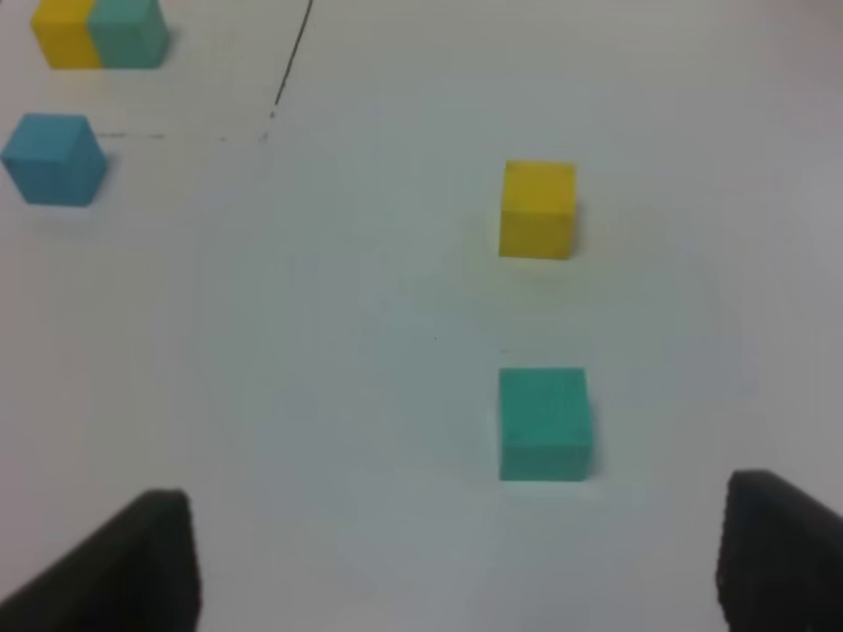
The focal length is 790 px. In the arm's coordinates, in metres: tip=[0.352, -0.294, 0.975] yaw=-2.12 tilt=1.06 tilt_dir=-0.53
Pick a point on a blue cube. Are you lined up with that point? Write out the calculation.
Blue cube: at (53, 158)
Spot straight below the gripper: below the picture
Gap right in the picture ≈ -0.228 m
Gap up in the picture ≈ 0.325 m
Picture right, in the arm's axes = (cos(yaw), sin(yaw)) = (cos(-2.12), sin(-2.12)) = (-0.522, -0.853)
Picture up, in the arm's axes = (-sin(yaw), cos(yaw)) = (0.853, -0.522)
Move = gap right × picture right + gap up × picture up = -0.228 × (-0.522, -0.853) + 0.325 × (0.853, -0.522) = (0.396, 0.025) m
Goal = tip + move = (0.352, -0.294) + (0.396, 0.025) = (0.748, -0.269) m
Length of the move = √(0.396² + 0.025²) = 0.397 m
Lined up (within 0.02 m)? 0.397 ≥ 0.02, so no
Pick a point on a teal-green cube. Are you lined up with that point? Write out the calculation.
Teal-green cube: at (543, 421)
Spot straight below the gripper: below the picture
Gap right in the picture ≈ 0.048 m
Gap up in the picture ≈ 0.137 m
Picture right, in the arm's axes = (cos(yaw), sin(yaw)) = (cos(-2.12), sin(-2.12)) = (-0.522, -0.853)
Picture up, in the arm's axes = (-sin(yaw), cos(yaw)) = (0.853, -0.522)
Move = gap right × picture right + gap up × picture up = 0.048 × (-0.522, -0.853) + 0.137 × (0.853, -0.522) = (0.092, -0.112) m
Goal = tip + move = (0.352, -0.294) + (0.092, -0.112) = (0.444, -0.406) m
Length of the move = √(0.092² + (-0.112)²) = 0.145 m
Lined up (within 0.02 m)? 0.145 ≥ 0.02, so no
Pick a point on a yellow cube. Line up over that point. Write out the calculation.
Yellow cube: at (539, 210)
Spot straight below the gripper: below the picture
Gap right in the picture ≈ 0.058 m
Gap up in the picture ≈ 0.270 m
Picture right, in the arm's axes = (cos(yaw), sin(yaw)) = (cos(-2.12), sin(-2.12)) = (-0.522, -0.853)
Picture up, in the arm's axes = (-sin(yaw), cos(yaw)) = (0.853, -0.522)
Move = gap right × picture right + gap up × picture up = 0.058 × (-0.522, -0.853) + 0.270 × (0.853, -0.522) = (0.200, -0.190) m
Goal = tip + move = (0.352, -0.294) + (0.200, -0.190) = (0.552, -0.484) m
Length of the move = √(0.200² + (-0.190)²) = 0.276 m
Lined up already (within 0.02 m)? 0.276 ≥ 0.02, so no
